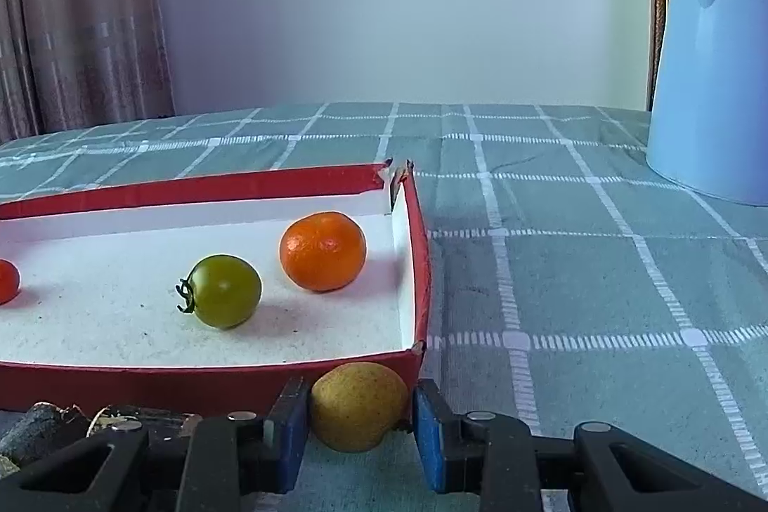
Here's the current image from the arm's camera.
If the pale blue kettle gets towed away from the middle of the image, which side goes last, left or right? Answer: left
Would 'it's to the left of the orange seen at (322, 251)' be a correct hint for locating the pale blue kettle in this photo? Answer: no
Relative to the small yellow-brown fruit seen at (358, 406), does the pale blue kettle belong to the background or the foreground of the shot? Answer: the background
